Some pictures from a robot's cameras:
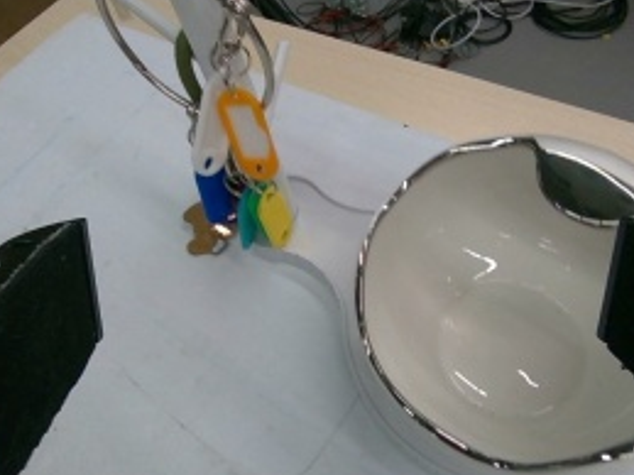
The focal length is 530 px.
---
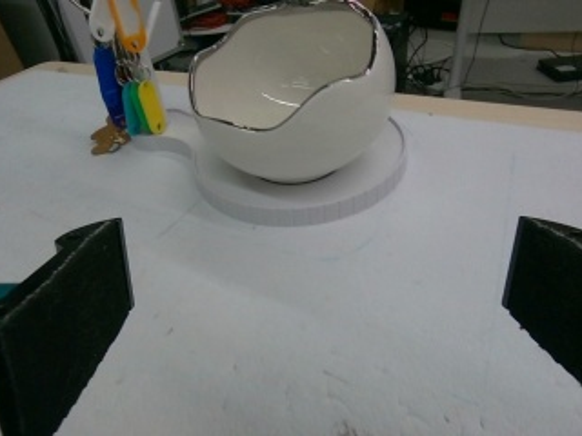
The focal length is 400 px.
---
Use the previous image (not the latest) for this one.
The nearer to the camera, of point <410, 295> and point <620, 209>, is point <620, 209>.
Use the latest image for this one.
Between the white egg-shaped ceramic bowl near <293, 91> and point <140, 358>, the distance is 8.6 inches.
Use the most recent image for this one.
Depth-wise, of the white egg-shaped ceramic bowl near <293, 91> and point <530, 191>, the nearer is point <530, 191>.
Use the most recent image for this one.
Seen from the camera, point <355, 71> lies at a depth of 10.5 inches.
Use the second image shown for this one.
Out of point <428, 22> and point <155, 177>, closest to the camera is point <155, 177>.
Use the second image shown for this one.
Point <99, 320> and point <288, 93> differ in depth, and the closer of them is point <99, 320>.
